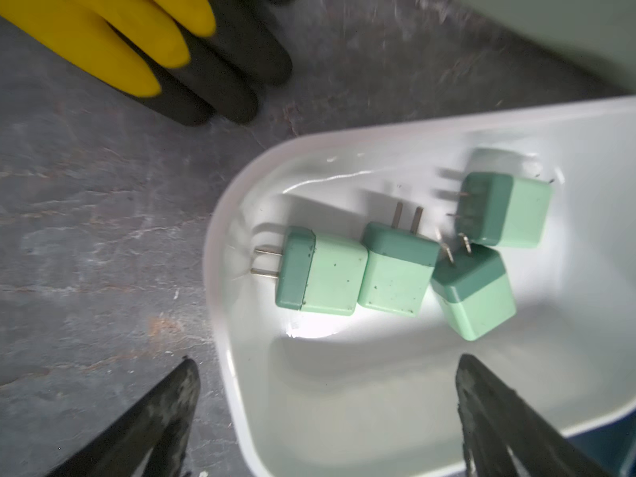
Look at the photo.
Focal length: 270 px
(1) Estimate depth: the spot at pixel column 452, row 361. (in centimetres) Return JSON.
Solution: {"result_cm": 19}
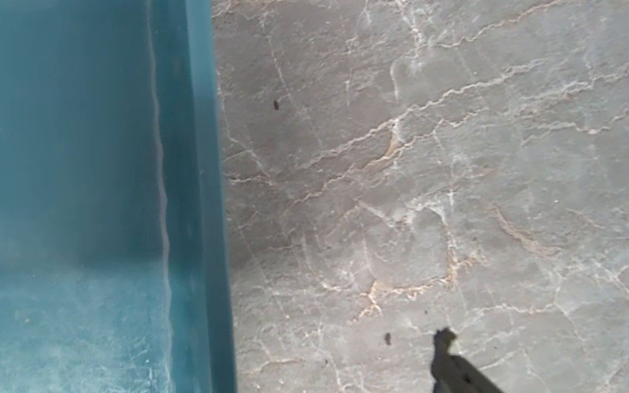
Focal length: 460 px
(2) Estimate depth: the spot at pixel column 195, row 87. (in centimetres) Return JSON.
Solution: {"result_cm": 10}
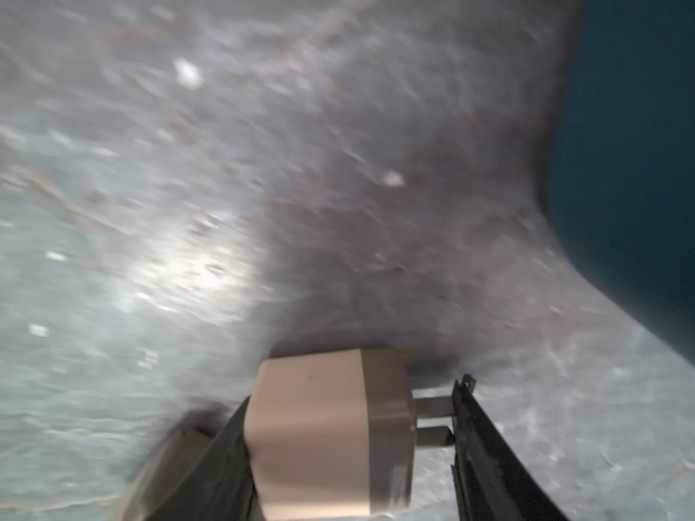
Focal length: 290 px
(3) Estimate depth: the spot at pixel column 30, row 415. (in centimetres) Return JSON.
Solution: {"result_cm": 10}
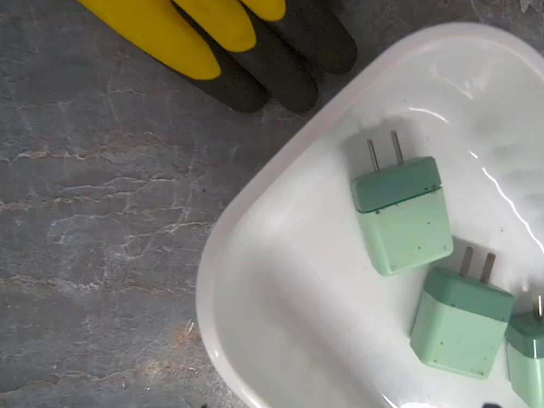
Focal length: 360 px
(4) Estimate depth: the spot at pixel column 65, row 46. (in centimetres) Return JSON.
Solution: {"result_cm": 20}
